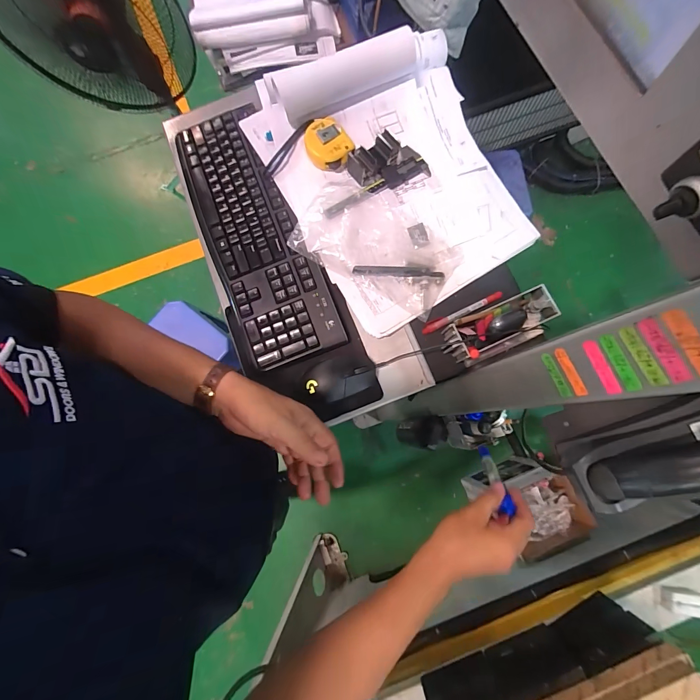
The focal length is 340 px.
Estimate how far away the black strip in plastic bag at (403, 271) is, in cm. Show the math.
Opposite edges: (351, 270), (444, 273)
Physical size parallel to the image plane ≈ 13.7 cm
Size in the image = √((444 − 351)² + (273 − 270)²) = 93 px
Distance = focal length × physical size / size in the image = 340 × 13.7 / 93 = 50.1 cm
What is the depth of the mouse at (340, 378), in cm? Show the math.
Opposite edges: (304, 390), (373, 365)
Physical size parallel to the image plane ≈ 10.3 cm
Size in the image = √((373 − 304)² + (390 − 365)²) = 73 px
Distance = focal length × physical size / size in the image = 340 × 10.3 / 73 = 48.0 cm
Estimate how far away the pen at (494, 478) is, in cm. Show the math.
Opposite edges: (485, 446), (510, 520)
Physical size parallel to the image plane ≈ 11.3 cm
Size in the image = √((510 − 485)² + (520 − 446)²) = 78 px
Distance = focal length × physical size / size in the image = 340 × 11.3 / 78 = 49.3 cm
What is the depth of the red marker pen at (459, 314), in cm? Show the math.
Opposite edges: (421, 331), (502, 295)
Physical size parallel to the image plane ≈ 13.0 cm
Size in the image = √((502 − 421)² + (331 − 295)²) = 89 px
Distance = focal length × physical size / size in the image = 340 × 13.0 / 89 = 49.7 cm
